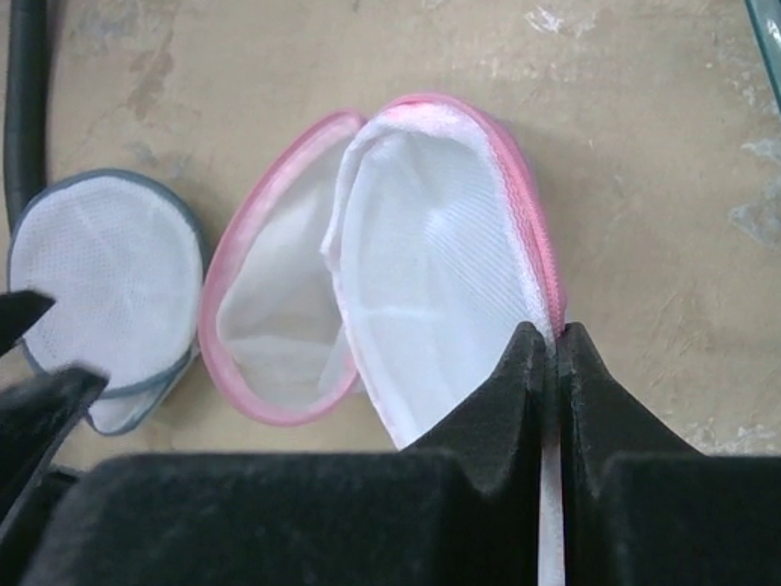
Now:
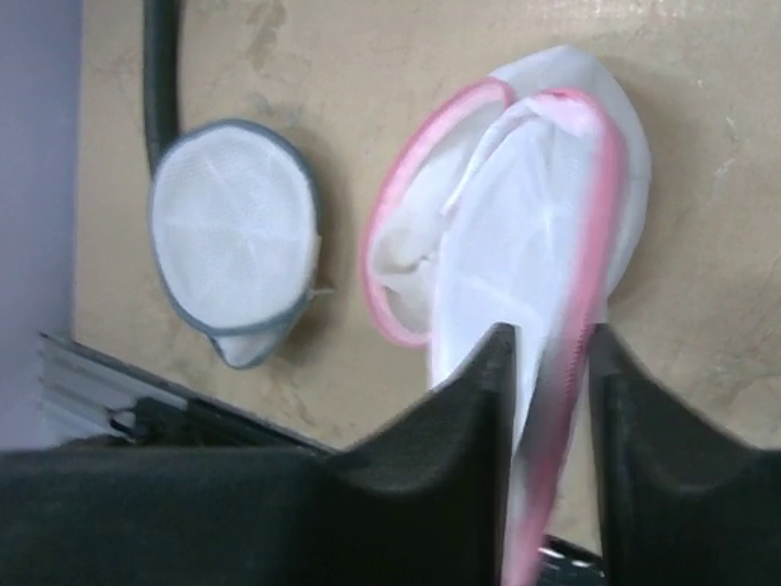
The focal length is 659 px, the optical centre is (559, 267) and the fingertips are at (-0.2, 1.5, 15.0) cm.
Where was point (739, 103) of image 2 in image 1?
[627, 162]
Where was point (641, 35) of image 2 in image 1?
[535, 97]
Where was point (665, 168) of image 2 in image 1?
[559, 222]
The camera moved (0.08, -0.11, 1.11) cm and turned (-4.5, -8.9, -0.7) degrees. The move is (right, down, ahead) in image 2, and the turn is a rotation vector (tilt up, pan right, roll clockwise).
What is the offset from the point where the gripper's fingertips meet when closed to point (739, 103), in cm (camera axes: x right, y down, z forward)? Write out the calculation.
In image 1: (627, 162)
Lens distortion: small
Without the rotation = (627, 162) rotated by (4.5, 8.9, 0.7) degrees = (737, 106)
Parallax in y = 106 - 103 = 3 px, too small to triangulate
Depth: about 34.6 cm
Right of the camera = (x - centre x) * depth / focal length = (739 - 559) * 34.6 / 659 = 9.5 cm
Down from the camera = (y - centre y) * depth / focal length = (103 - 267) * 34.6 / 659 = -8.6 cm
From the fingertips = (right, down, depth) - fingertips = (9.5, -8.6, 34.6) - (-0.2, 1.5, 15.0) = (9.7, -10.1, 19.6) cm
Between the fingers? no
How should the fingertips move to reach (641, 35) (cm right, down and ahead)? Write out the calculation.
In image 1: (535, 97)
Lens distortion: small
Without the rotation = (535, 97) rotated by (4.5, 8.9, 0.7) degrees = (641, 39)
Parallax in y = 39 - 35 = 4 px, too small to triangulate
Depth: about 37.0 cm
Right of the camera = (x - centre x) * depth / focal length = (641 - 559) * 37.0 / 659 = 4.6 cm
Down from the camera = (y - centre y) * depth / focal length = (35 - 267) * 37.0 / 659 = -13.0 cm
From the fingertips = (right, down, depth) - fingertips = (4.6, -13.0, 37.0) - (-0.2, 1.5, 15.0) = (4.8, -14.5, 22.0) cm
Between the fingers? no
